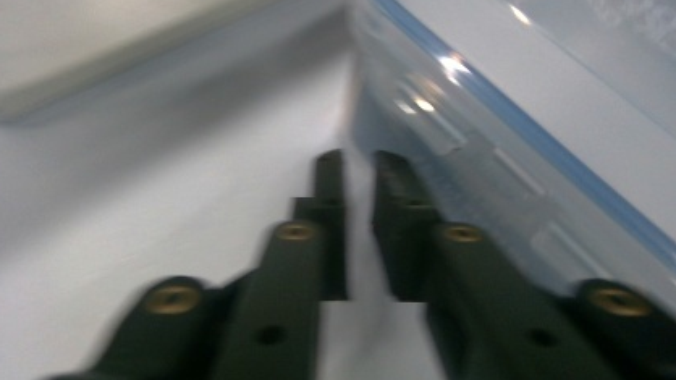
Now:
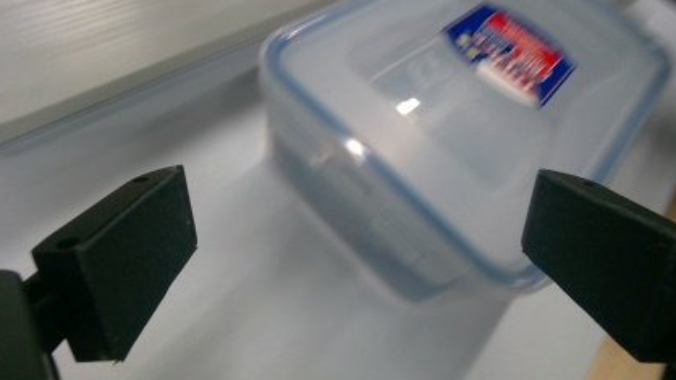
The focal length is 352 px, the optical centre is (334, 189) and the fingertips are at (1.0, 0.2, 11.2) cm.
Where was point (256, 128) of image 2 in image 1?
[329, 90]
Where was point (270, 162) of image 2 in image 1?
[349, 127]
